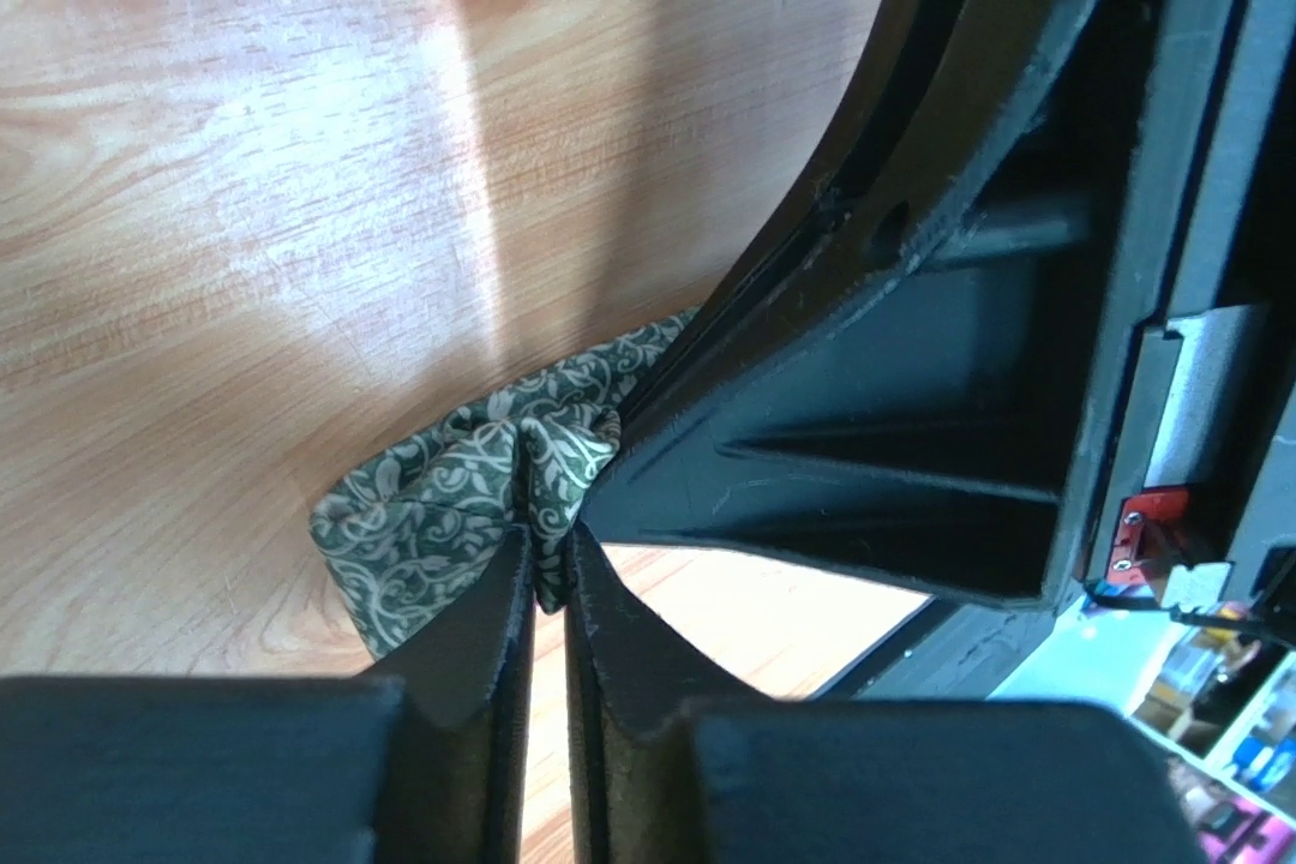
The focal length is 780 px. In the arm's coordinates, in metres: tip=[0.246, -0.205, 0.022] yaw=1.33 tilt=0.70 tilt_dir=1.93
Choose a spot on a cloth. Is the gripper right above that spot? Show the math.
Cloth: at (407, 523)
Going straight down, the gripper lands at: (503, 497)
Offset right in the image ≈ -0.027 m
Offset up in the image ≈ 0.011 m (measured parallel to the ground, though from here the point appears below the landing spot)
Image right, in the arm's axes = (cos(yaw), sin(yaw)) = (cos(1.33), sin(1.33)) = (0.238, 0.971)
Image up, in the arm's axes = (-sin(yaw), cos(yaw)) = (-0.971, 0.238)
Move = offset right * image right + offset up * image up = -0.027 * (0.238, 0.971) + 0.011 * (-0.971, 0.238) = (-0.017, -0.024) m
New position = tip + move = (0.246, -0.205) + (-0.017, -0.024) = (0.229, -0.229) m
Length of the move = sqrt((-0.017)^2 + (-0.024)^2) = 0.029 m
Lined up (within 0.02 m)? 0.029 >= 0.02, so no
